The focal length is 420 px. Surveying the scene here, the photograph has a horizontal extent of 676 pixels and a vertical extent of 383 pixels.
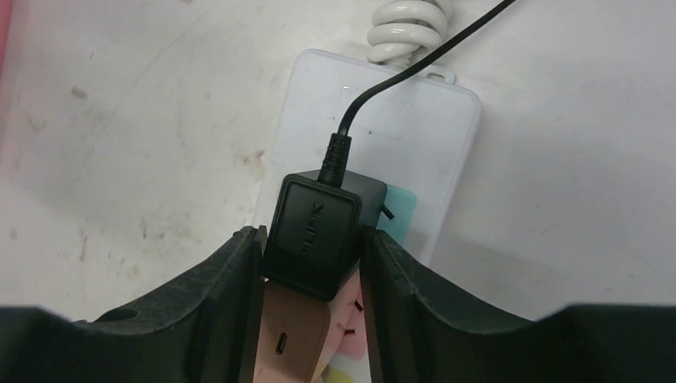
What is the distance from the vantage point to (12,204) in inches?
10.60

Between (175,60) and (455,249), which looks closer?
(455,249)

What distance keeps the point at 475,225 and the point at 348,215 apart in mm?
88

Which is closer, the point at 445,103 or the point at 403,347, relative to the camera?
the point at 403,347

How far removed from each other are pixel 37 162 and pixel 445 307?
0.922 feet

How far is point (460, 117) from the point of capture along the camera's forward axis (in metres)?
0.178

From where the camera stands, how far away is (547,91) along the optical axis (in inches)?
6.94

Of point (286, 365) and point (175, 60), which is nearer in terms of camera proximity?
point (286, 365)

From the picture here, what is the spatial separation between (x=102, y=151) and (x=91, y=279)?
8.1 cm

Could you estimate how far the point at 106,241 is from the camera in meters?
0.250

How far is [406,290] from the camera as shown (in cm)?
8.9

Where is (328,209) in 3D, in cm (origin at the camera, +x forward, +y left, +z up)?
(12.6, 0.3, -0.5)

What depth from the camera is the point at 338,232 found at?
0.412 ft

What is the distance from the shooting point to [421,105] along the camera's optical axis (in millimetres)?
180

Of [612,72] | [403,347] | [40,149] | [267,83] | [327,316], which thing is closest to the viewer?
[403,347]

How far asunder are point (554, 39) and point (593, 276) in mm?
100

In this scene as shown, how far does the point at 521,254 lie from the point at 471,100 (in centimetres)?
7.1

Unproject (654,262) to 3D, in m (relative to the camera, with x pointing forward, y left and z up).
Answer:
(0.173, -0.127, -0.029)

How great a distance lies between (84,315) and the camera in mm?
261

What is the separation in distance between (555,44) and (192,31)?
0.571ft

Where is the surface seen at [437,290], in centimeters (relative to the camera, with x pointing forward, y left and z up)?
(9.0, -2.1, -2.1)

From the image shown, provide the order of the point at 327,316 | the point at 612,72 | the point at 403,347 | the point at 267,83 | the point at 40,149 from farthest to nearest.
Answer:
the point at 40,149
the point at 267,83
the point at 612,72
the point at 327,316
the point at 403,347

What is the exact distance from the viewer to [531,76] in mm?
177
